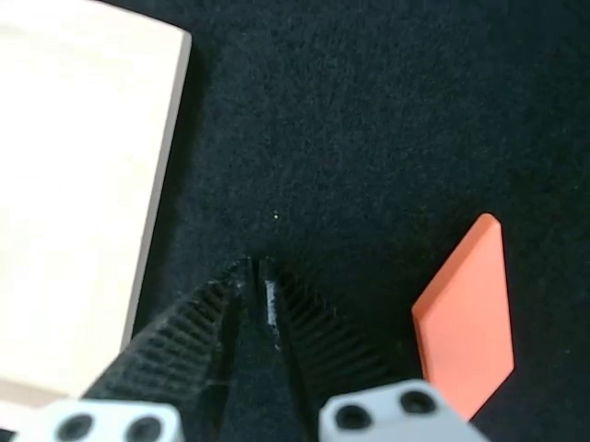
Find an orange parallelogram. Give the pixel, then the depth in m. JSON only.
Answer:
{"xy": [466, 318], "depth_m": 0.114}

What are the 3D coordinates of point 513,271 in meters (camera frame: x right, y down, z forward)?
(0.064, 0.016, 0.121)

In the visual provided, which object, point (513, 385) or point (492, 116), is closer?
point (492, 116)

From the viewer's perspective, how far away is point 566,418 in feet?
0.442

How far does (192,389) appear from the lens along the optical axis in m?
0.081

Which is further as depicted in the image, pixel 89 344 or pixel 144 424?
pixel 89 344

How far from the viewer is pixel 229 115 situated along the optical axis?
4.29 inches

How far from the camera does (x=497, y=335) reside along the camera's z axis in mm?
116

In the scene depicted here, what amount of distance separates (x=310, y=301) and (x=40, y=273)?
78 millimetres

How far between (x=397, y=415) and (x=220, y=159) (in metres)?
0.073

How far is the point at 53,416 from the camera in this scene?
0.238 ft

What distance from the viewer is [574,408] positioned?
0.134 metres

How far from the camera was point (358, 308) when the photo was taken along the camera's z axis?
123 mm

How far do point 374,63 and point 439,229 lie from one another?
0.159 ft

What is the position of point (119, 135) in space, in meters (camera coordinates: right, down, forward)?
(-0.044, -0.021, 0.109)

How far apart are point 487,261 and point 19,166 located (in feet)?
0.414

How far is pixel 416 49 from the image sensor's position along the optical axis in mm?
106

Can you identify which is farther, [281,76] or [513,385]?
[513,385]
